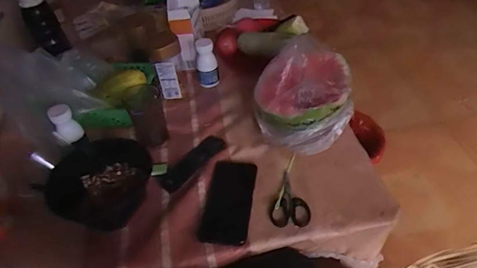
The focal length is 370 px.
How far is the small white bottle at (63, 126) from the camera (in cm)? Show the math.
Edges: (52, 106), (75, 142)
Real span ≈ 8.2 cm
Apparent span = √((75 − 52)² + (142 − 106)²) = 43 px
Depth = focal length × real span ÷ apparent span = 370 × 8.2 ÷ 43 = 70.6 cm
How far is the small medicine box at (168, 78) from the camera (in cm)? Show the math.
Edges: (163, 62), (172, 99)
Real span ≈ 8.5 cm
Apparent span = √((172 − 163)² + (99 − 62)²) = 38 px
Depth = focal length × real span ÷ apparent span = 370 × 8.5 ÷ 38 = 82.8 cm
